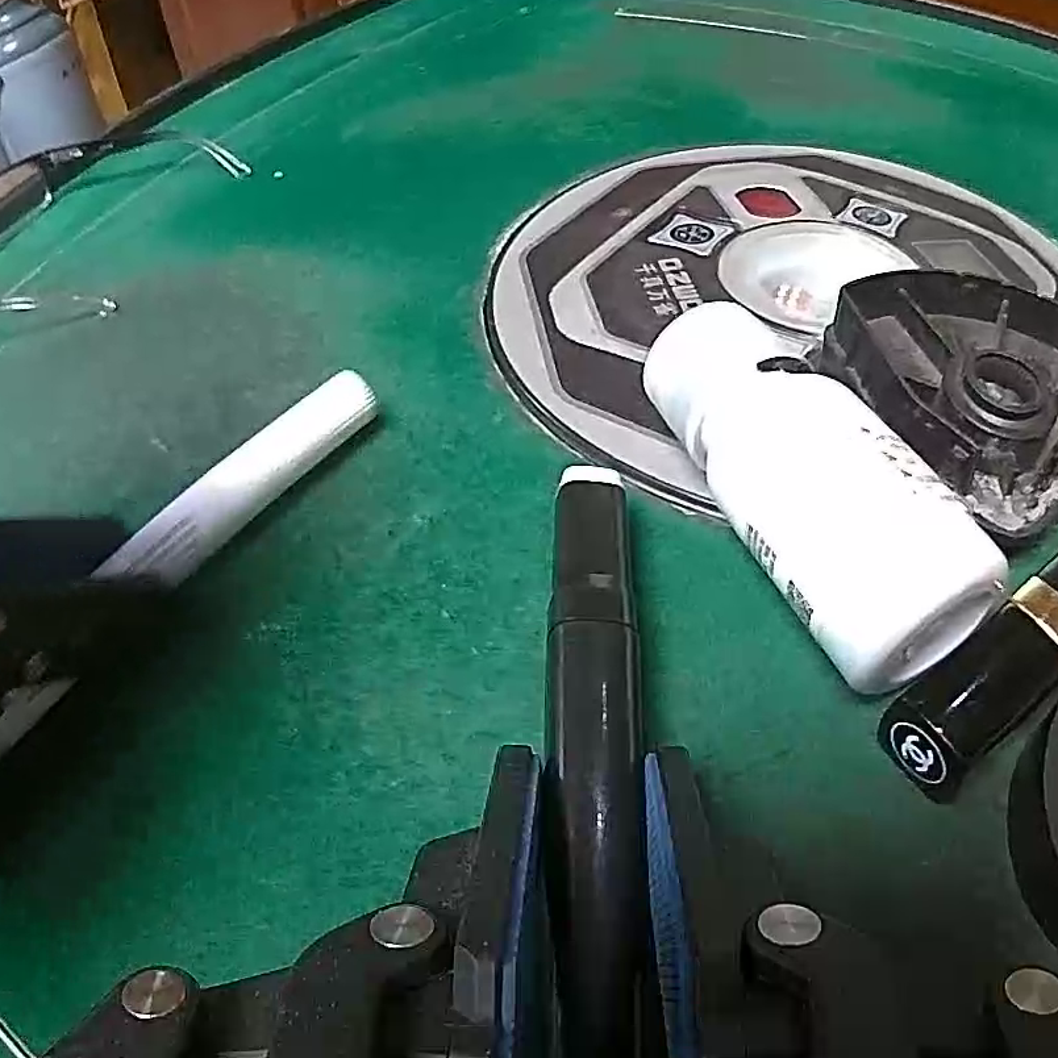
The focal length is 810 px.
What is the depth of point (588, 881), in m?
0.111
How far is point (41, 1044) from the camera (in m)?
0.107
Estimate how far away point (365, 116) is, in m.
0.328
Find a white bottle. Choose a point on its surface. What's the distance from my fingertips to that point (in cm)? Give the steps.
Where the fingertips would meet: at (593, 805), depth ≈ 12.9 cm
White bottle: at (856, 530), depth ≈ 12.7 cm
Ahead = object depth - fingertip depth = 12.7 - 12.9 = -0.2 cm
Right of the fingertips ≈ 4.3 cm
Down from the fingertips ≈ -4.5 cm
Distance = sqrt(ahead^2 + right^2 + down^2) = sqrt((-0.2)^2 + 4.3^2 + (-4.5)^2) = 6.2 cm
